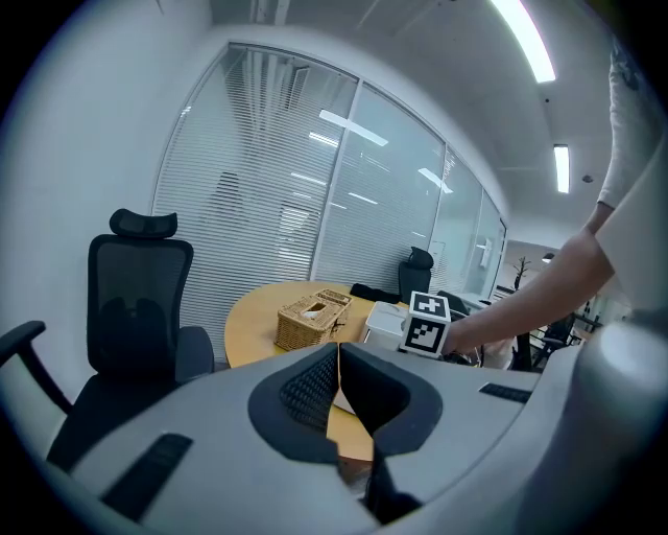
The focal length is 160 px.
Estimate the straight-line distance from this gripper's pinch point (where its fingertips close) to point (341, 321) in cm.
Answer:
33.1

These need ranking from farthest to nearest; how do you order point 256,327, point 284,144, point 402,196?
point 402,196
point 284,144
point 256,327

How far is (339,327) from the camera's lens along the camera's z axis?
42.5 centimetres

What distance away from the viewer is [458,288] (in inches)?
71.13

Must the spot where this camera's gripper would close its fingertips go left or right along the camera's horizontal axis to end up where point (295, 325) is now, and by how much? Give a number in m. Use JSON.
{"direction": "left", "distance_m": 0.096}

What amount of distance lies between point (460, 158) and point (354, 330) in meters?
2.15

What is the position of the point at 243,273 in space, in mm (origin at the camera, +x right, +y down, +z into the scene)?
(-534, 35, 846)

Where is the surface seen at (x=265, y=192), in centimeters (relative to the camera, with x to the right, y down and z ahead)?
(-38.8, -41.5, 79.2)

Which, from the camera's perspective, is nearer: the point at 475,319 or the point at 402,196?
the point at 475,319

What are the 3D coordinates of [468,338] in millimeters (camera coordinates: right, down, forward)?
(217, 116, 200)

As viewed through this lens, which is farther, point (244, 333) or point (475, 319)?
point (244, 333)

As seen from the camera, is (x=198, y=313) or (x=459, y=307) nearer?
(x=198, y=313)

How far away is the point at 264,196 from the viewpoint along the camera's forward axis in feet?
2.61

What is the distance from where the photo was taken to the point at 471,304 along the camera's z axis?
55.07 inches

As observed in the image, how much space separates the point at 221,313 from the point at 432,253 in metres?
1.80

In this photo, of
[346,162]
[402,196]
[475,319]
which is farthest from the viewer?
[402,196]

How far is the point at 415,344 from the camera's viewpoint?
0.700 feet

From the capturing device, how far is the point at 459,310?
1.16m

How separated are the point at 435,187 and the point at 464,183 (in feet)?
2.14

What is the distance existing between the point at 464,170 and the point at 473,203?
434mm

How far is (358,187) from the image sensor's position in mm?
980

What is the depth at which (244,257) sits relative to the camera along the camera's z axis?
2.726 ft

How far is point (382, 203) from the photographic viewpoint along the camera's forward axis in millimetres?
1072

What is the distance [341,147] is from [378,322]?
1.03 meters

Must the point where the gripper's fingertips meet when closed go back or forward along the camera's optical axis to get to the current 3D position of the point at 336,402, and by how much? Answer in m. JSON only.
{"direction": "forward", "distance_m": 0.122}

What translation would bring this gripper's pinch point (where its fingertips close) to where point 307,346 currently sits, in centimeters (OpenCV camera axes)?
(-7.1, 12.6, 22.2)

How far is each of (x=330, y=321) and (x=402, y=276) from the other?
90.3cm
